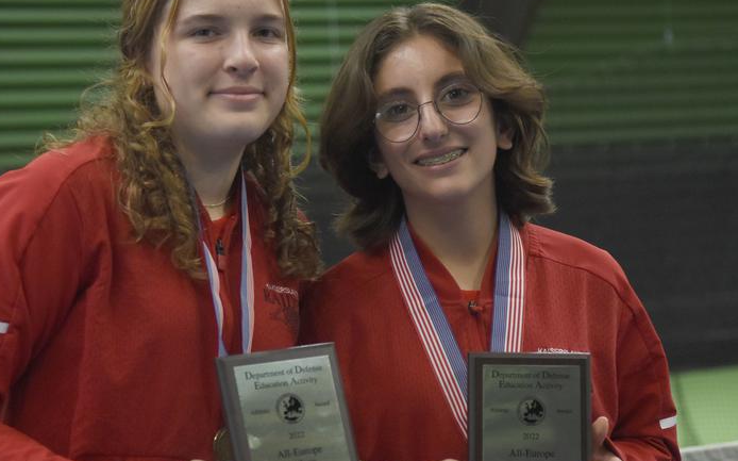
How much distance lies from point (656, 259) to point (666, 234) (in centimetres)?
20

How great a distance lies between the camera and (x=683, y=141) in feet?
32.8

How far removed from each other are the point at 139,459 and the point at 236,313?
0.29m

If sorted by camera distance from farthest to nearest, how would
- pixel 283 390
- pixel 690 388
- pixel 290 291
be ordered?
pixel 690 388, pixel 290 291, pixel 283 390

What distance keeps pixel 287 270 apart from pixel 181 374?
1.11 feet

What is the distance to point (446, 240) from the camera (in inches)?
93.7

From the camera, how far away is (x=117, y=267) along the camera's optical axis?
1898 millimetres

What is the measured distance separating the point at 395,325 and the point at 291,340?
217mm

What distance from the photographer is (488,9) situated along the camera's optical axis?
9422mm

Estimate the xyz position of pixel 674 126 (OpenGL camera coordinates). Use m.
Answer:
(2.57, 0.87, -10.31)

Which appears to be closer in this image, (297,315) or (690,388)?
(297,315)

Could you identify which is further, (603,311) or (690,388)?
(690,388)

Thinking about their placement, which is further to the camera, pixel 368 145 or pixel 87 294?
pixel 368 145

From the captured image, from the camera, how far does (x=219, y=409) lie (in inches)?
77.2

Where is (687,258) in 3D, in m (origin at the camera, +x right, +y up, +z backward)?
(2.36, -0.20, -9.10)

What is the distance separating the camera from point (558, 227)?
864 centimetres

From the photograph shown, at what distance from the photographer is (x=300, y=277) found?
2204 millimetres

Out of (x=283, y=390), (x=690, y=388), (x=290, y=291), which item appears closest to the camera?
(x=283, y=390)

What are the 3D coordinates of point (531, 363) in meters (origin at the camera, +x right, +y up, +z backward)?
(0.27, -0.22, -2.01)

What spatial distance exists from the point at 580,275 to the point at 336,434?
2.18ft

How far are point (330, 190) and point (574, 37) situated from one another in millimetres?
3181

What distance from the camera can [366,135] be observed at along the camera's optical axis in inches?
93.7

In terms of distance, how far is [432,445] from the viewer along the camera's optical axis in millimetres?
2182
